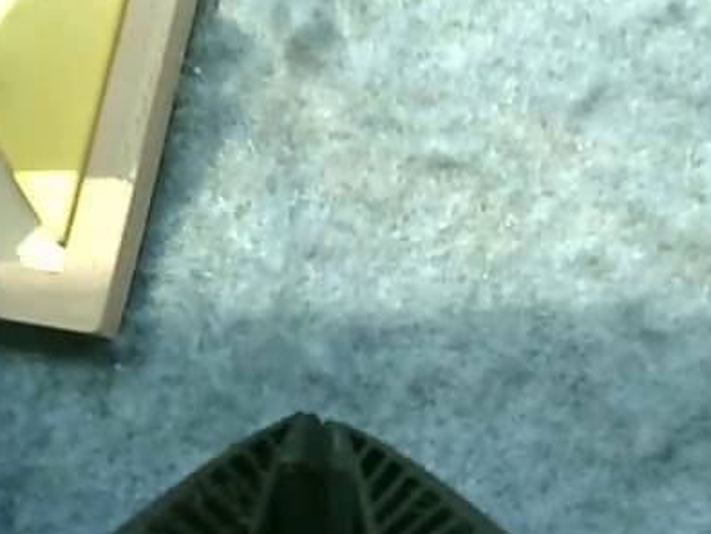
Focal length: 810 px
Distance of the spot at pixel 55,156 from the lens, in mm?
144 mm
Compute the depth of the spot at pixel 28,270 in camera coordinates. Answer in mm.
141 mm
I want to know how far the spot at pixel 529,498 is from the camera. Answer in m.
0.135 m
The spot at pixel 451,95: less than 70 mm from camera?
no
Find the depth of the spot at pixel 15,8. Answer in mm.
151 mm
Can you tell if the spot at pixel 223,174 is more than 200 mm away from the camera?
no
